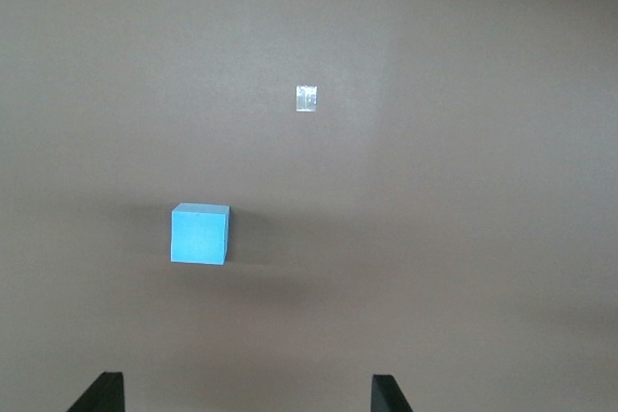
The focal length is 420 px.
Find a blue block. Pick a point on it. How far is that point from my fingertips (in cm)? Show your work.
Where the fingertips would meet: pixel (249, 382), depth: about 16.4 cm
Blue block: pixel (199, 225), depth: about 48.0 cm
Forward = object depth - fingertip depth = 48.0 - 16.4 = 31.6 cm
Right of the fingertips: about -7.7 cm
Down from the fingertips: about -6.1 cm
Straight-line distance = sqrt(forward^2 + right^2 + down^2) = sqrt(31.6^2 + (-7.7)^2 + (-6.1)^2) = 33.1 cm
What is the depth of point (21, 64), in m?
0.489
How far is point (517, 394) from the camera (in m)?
0.613
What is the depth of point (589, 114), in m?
0.525
